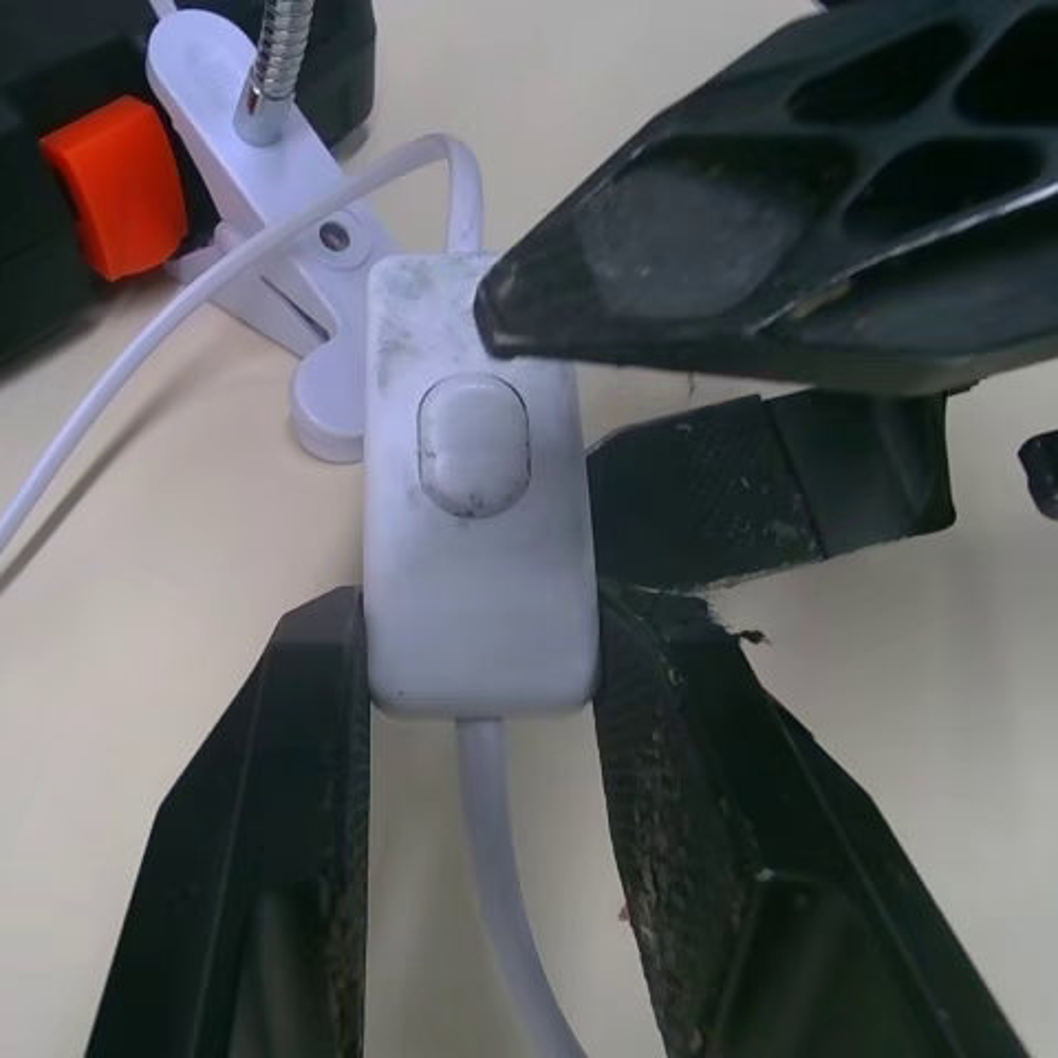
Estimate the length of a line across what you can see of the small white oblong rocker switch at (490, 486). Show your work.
Actual span ≈ 2.2 cm
Opposite edges: (366, 486), (585, 486)
Span in the image = 585 - 366 = 219 px
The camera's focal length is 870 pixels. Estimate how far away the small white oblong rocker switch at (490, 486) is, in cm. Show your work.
Distance from the camera = focal length * actual span / span in the image = 870 * 2.2 / 219 = 8.7 cm
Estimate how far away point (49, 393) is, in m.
0.226
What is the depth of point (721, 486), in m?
0.134
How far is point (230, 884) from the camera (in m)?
0.059
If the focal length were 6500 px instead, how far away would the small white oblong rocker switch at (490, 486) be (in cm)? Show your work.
Distance from the camera = focal length * actual span / span in the image = 6500 * 2.2 / 219 = 65.3 cm
